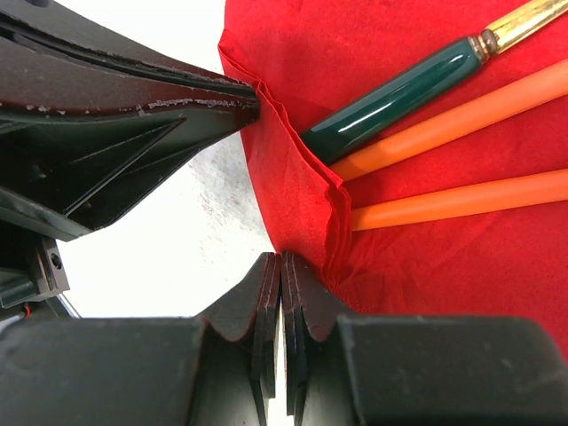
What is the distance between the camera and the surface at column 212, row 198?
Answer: 179 mm
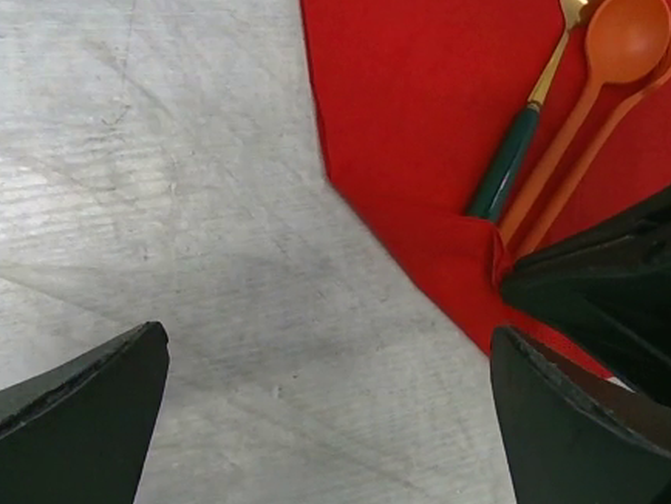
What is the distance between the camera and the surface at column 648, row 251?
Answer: 174 mm
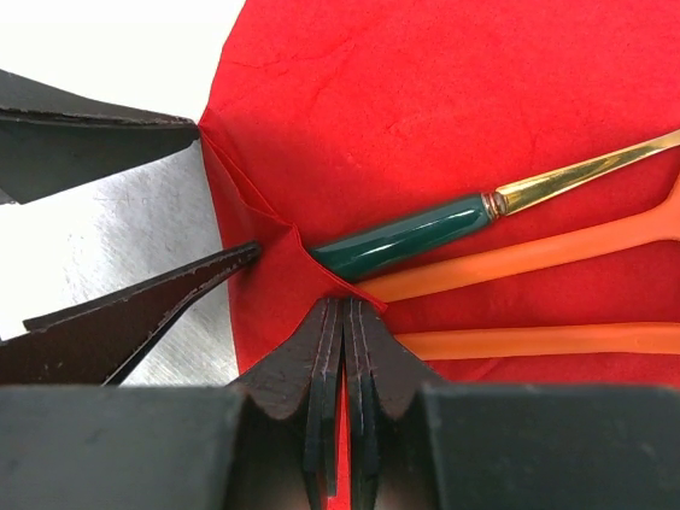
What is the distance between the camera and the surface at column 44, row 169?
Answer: 134 mm
